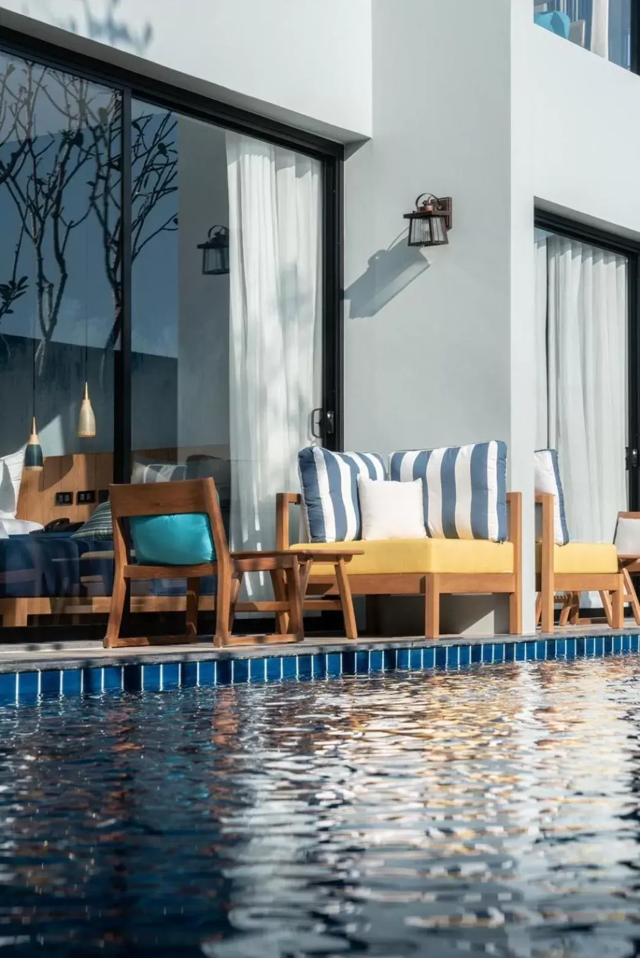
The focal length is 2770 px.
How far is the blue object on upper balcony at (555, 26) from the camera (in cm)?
1632.8
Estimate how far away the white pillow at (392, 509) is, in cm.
1269.7
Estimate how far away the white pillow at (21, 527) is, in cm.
1043.4
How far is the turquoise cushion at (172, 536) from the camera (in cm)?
1034.2
